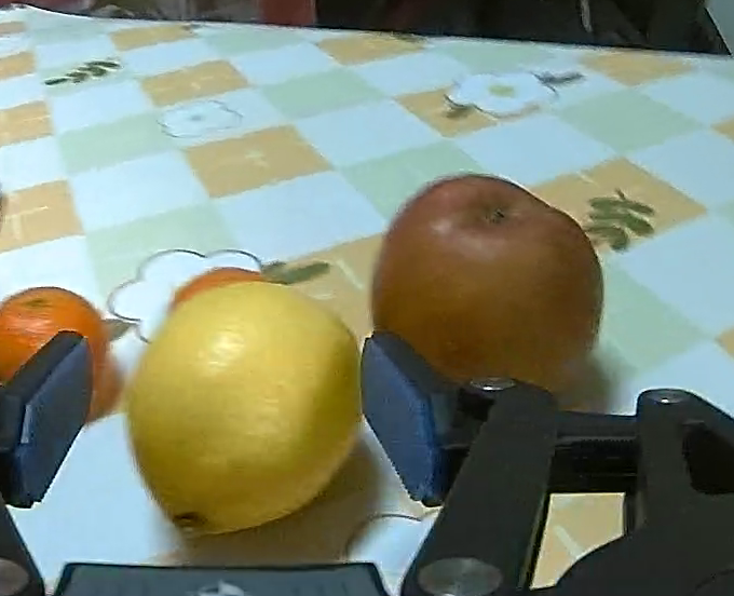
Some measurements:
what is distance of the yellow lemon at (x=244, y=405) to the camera Looks like 6.7 in.
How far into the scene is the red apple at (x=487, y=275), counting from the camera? Close to 7.4 in.
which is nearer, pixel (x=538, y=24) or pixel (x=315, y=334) That would be pixel (x=315, y=334).
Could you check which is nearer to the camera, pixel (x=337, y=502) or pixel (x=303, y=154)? Pixel (x=337, y=502) sits closer.
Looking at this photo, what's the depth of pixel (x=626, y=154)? Around 12.8 in.
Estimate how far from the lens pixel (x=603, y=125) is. I'd estimate 13.6 in.
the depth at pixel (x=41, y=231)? Depth: 12.0 in.
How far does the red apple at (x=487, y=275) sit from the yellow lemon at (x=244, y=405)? roughly 2.5 in
